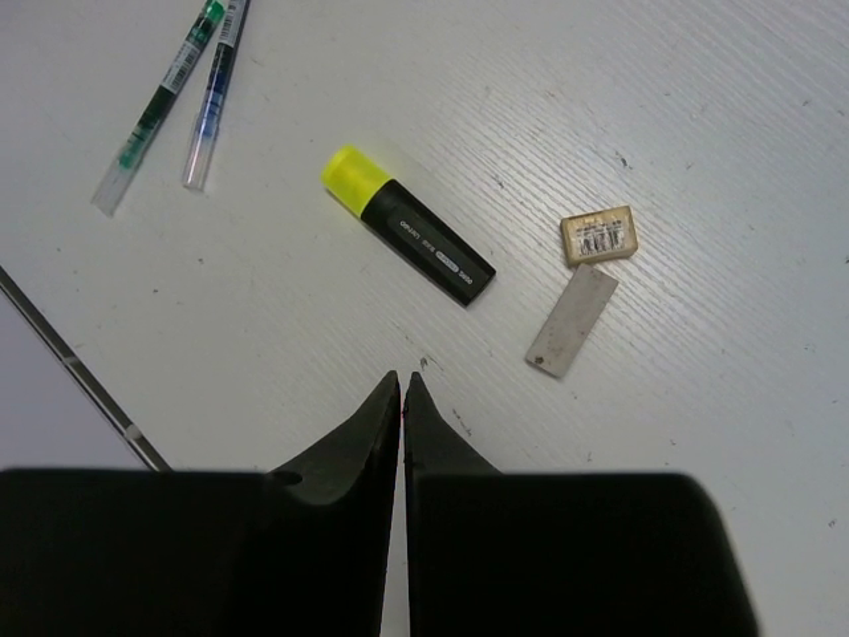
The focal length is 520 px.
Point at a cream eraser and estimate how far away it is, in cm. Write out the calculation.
Pixel: (602, 235)
Edge pixels: (565, 244), (635, 229)
Span in the image = √((635 - 565)² + (244 - 229)²) = 72 px
Physical span ≈ 3.3 cm
Depth = focal length × physical span / span in the image = 520 × 3.3 / 72 = 23.8 cm
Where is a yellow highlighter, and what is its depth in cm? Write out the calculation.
Pixel: (358, 182)
Edge pixels: (330, 159), (482, 290)
Span in the image = √((482 - 330)² + (290 - 159)²) = 201 px
Physical span ≈ 10.5 cm
Depth = focal length × physical span / span in the image = 520 × 10.5 / 201 = 27.2 cm
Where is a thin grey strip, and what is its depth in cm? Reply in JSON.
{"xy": [63, 352], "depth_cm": 32.2}
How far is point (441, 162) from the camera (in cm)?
27.6
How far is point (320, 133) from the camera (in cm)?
29.1
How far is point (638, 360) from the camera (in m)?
0.253
